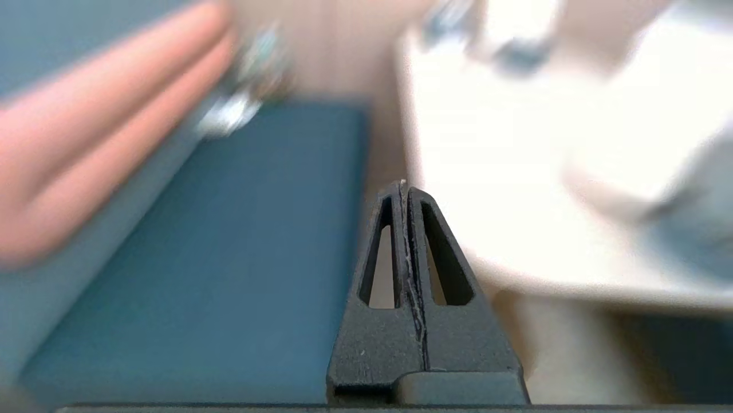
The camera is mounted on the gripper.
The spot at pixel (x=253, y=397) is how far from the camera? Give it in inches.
approx. 22.8 in
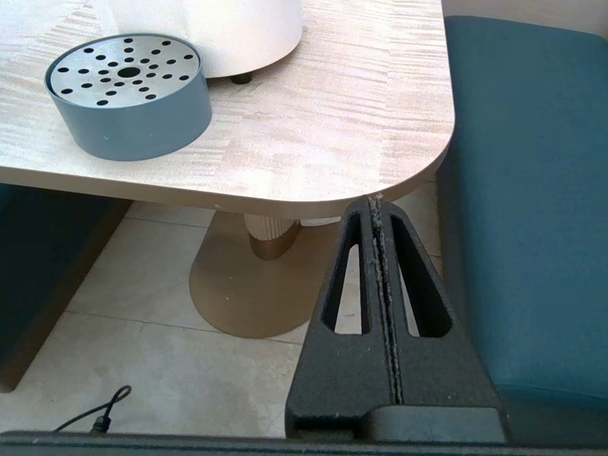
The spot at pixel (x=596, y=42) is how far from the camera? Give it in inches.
approx. 42.6 in
